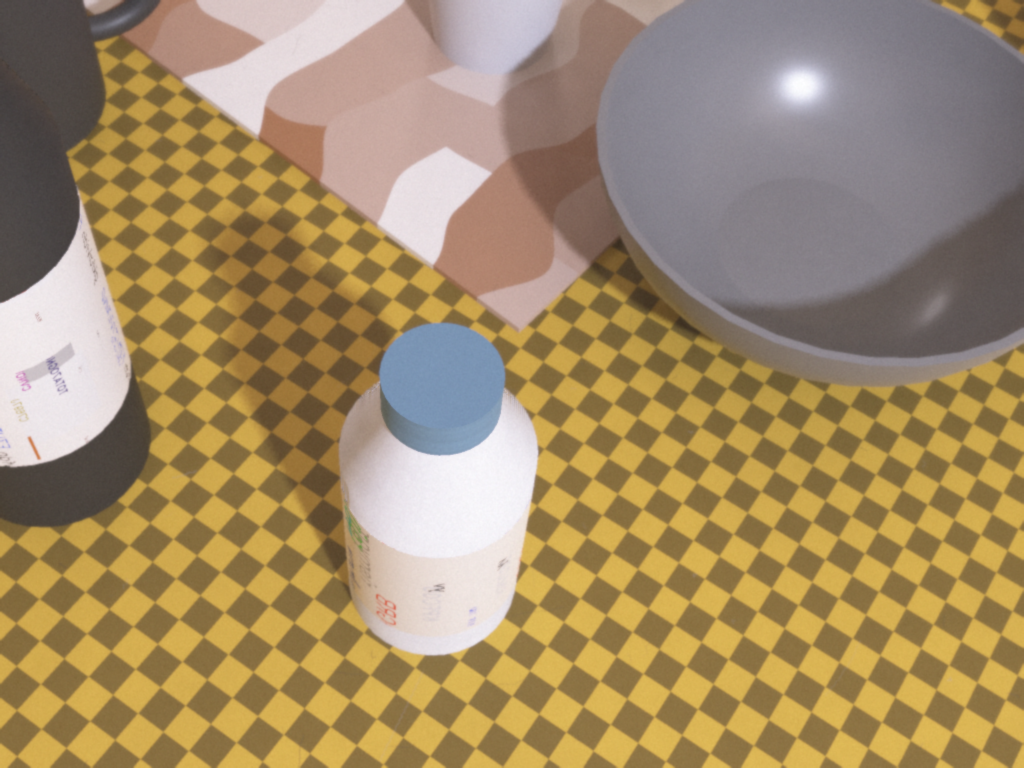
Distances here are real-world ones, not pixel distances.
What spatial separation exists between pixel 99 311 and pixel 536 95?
8.84 inches

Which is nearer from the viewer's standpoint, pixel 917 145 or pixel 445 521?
pixel 445 521

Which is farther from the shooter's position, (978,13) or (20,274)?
(978,13)

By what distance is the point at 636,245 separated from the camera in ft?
1.39

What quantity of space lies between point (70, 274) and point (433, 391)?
0.10 metres

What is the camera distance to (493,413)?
32.0 centimetres

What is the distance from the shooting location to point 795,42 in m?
0.51

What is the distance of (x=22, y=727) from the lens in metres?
0.39

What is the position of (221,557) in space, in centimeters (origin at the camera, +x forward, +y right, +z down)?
(41.8, -9.0, 5.4)

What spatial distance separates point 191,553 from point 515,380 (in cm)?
12.2

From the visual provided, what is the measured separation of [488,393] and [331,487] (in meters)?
0.13

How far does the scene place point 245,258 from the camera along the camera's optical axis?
1.574 feet

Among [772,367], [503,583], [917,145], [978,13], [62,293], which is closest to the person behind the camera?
[62,293]

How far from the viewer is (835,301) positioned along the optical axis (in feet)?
1.57

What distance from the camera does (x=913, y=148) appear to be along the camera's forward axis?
0.51 meters

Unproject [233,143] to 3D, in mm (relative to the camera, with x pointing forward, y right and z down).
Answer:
(508, -105, -91)

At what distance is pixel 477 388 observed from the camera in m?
0.32

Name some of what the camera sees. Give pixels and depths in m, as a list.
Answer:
- bowl (825, 183): 0.509 m
